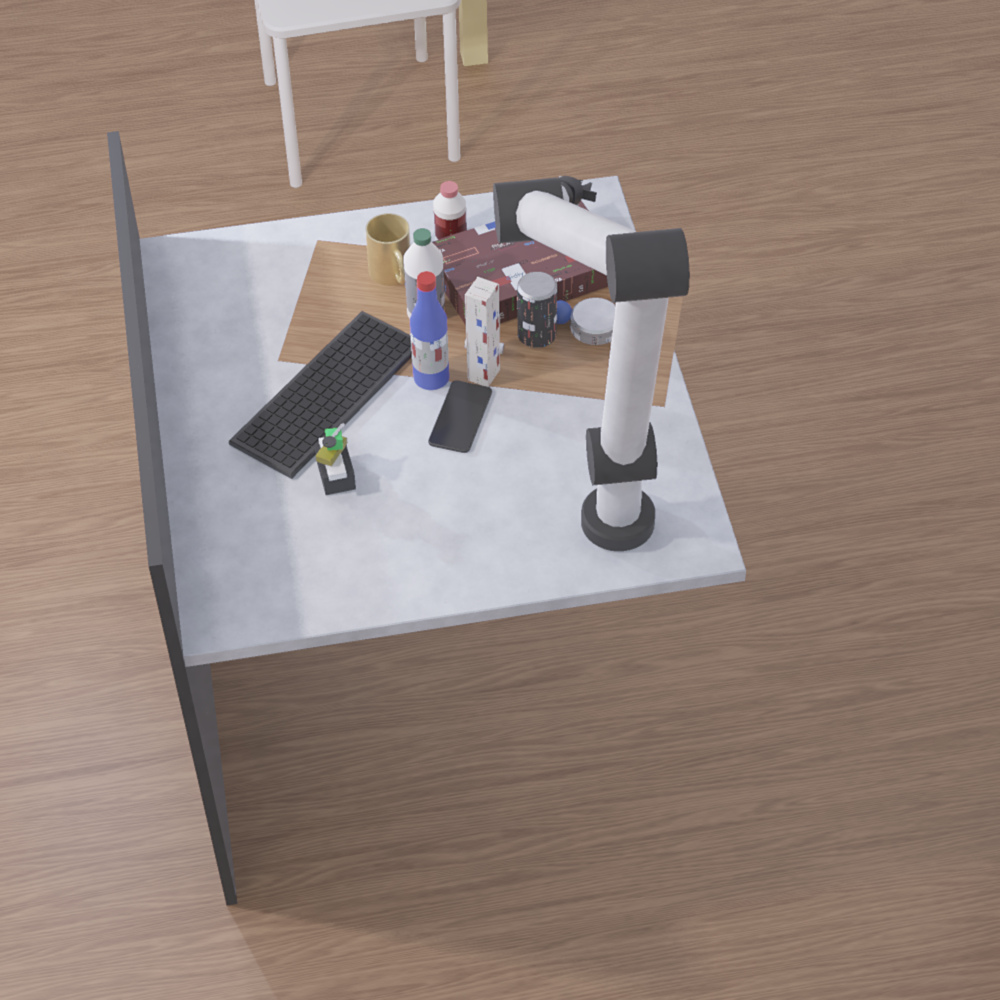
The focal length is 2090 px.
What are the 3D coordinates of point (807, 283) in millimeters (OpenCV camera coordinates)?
(687, -484, 4672)

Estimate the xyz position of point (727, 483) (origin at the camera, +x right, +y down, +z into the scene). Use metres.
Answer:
(0.469, -0.034, 4.304)

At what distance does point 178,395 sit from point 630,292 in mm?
1059

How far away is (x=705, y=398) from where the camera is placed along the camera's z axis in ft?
14.617

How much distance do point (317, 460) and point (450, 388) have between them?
0.963 ft

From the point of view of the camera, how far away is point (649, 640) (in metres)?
4.054

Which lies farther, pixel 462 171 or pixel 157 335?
pixel 462 171

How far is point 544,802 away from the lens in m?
3.825

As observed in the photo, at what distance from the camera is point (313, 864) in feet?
12.299

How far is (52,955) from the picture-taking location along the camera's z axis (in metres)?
3.640

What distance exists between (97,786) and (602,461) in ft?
4.284

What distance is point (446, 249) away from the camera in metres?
3.604

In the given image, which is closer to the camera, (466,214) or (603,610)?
(466,214)

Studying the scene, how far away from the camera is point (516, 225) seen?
9.933ft

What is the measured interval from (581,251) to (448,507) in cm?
63.1

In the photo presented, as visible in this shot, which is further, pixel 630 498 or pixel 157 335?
pixel 157 335

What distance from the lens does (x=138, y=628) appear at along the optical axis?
160.86 inches
